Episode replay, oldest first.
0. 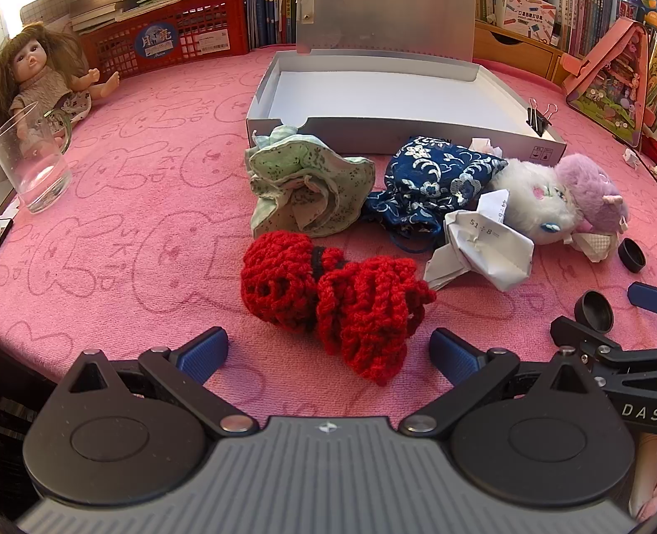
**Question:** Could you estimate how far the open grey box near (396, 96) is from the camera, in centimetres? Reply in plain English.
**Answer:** The open grey box near (396, 96) has a depth from the camera of 31.3 centimeters.

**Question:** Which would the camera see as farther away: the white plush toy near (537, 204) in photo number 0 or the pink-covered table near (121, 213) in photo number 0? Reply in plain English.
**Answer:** Of the white plush toy near (537, 204) in photo number 0 and the pink-covered table near (121, 213) in photo number 0, the one sitting further away is the pink-covered table.

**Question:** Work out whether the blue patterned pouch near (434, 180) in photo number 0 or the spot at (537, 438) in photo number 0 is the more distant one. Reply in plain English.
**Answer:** Between the blue patterned pouch near (434, 180) in photo number 0 and the spot at (537, 438) in photo number 0, the more distant from the lens is the blue patterned pouch near (434, 180) in photo number 0.

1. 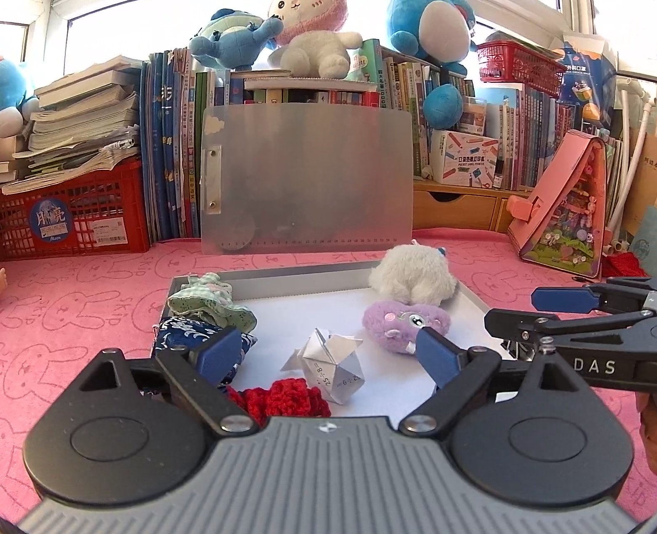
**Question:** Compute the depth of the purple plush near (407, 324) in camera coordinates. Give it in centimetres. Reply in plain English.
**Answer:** The distance between the lens and the purple plush near (407, 324) is 24.9 centimeters.

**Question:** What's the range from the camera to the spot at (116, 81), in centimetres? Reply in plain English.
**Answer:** The spot at (116, 81) lies at roughly 28.8 centimeters from the camera.

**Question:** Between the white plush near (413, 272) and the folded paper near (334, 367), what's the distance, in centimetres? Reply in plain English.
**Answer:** Taking depth into account, the white plush near (413, 272) and the folded paper near (334, 367) are 15.7 centimeters apart.

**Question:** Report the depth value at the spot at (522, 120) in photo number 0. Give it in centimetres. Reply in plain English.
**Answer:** The spot at (522, 120) in photo number 0 appears at a camera distance of 27.9 centimeters.

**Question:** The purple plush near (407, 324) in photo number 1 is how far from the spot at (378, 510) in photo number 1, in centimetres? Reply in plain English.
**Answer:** In the real scene, the spot at (378, 510) in photo number 1 and the purple plush near (407, 324) in photo number 1 are separated by 21.8 centimeters, point to point.

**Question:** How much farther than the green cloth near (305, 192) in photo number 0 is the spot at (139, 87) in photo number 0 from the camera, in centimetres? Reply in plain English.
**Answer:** The range offset of the spot at (139, 87) in photo number 0 beyond the green cloth near (305, 192) in photo number 0 is 22.8 centimeters.

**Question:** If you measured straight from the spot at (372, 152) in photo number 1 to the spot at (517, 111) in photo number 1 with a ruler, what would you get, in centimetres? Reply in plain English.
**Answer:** The distance of the spot at (372, 152) in photo number 1 from the spot at (517, 111) in photo number 1 is about 32.9 centimeters.

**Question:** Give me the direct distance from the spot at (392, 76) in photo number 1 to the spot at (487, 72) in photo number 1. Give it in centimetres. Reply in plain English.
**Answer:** distance from the spot at (392, 76) in photo number 1 to the spot at (487, 72) in photo number 1 is roughly 26.1 centimeters

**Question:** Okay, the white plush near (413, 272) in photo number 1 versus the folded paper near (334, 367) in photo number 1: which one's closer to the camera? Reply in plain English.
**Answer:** In the comparison between the white plush near (413, 272) in photo number 1 and the folded paper near (334, 367) in photo number 1, the closer to the camera is the folded paper.

